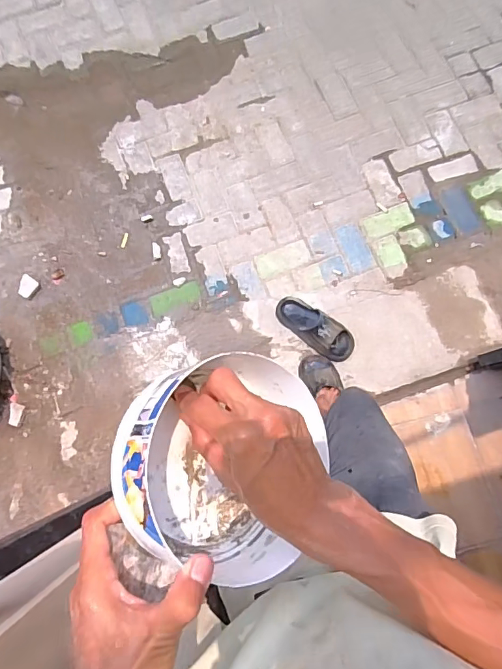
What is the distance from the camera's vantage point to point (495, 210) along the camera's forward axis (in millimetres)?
1749

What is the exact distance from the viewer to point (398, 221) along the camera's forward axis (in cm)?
175.6

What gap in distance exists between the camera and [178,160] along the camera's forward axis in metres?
1.835

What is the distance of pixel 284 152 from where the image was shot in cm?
183.4

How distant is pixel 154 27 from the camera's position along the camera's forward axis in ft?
6.416

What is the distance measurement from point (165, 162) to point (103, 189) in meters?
0.273

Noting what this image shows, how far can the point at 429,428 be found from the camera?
147.4cm

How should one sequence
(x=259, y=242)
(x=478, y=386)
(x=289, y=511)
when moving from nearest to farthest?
(x=289, y=511)
(x=478, y=386)
(x=259, y=242)

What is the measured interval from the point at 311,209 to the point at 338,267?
26.3 centimetres

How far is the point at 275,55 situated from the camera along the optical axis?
192.3 cm

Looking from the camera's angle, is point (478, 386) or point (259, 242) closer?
point (478, 386)

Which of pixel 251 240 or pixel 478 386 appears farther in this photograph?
pixel 251 240

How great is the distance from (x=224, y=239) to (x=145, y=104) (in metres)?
0.701

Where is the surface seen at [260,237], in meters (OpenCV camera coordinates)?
(0.036, -0.372, 1.751)

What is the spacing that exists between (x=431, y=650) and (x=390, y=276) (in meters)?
1.497

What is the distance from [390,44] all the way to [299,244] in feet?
3.220

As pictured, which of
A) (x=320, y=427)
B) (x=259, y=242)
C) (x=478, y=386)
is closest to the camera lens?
(x=320, y=427)

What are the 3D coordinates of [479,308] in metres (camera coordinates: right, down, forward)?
(0.806, -0.091, 1.611)

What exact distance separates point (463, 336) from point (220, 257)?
92.4cm

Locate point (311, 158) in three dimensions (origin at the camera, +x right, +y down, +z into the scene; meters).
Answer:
(0.244, -0.706, 1.828)

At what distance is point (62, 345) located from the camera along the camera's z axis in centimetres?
171.3

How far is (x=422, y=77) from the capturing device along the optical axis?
188.9cm

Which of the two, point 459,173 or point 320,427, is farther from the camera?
point 459,173
